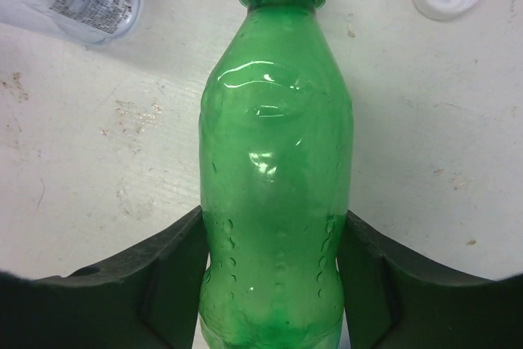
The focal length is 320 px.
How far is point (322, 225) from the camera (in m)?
0.113
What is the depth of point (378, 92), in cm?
16.3
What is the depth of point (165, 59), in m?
0.167
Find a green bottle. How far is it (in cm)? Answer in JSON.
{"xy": [277, 119], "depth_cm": 10.0}
